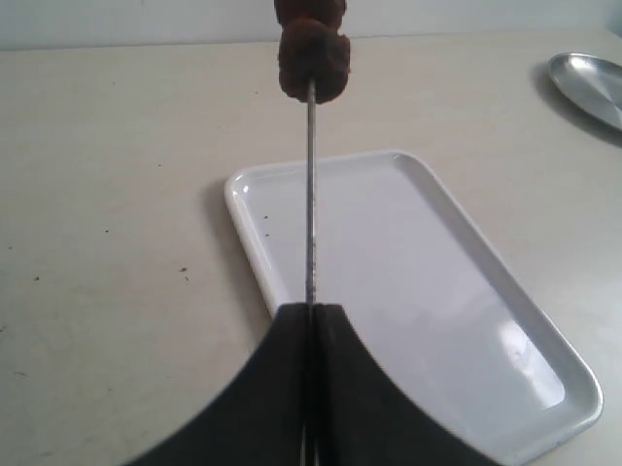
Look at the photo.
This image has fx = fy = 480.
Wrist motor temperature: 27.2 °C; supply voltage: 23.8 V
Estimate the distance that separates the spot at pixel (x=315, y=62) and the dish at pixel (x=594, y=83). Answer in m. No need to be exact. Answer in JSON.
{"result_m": 0.66}
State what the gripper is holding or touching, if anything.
The dark gripper is holding a thin metal skewer with brown pieces on its far end.
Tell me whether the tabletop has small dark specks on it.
Yes, it does.
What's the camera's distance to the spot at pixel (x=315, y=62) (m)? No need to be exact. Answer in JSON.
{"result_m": 0.13}
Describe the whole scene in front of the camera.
A thin metal skewer with brown pieces at its far end extends from a dark gripper at the bottom of the view. Beneath it, a white rectangular tray with rounded corners rests on a pale, speckled tabletop. Part of a shiny silver dish-like object is visible at the upper right.
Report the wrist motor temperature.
27.2 °C
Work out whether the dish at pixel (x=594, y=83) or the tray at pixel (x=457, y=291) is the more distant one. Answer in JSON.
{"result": "dish"}
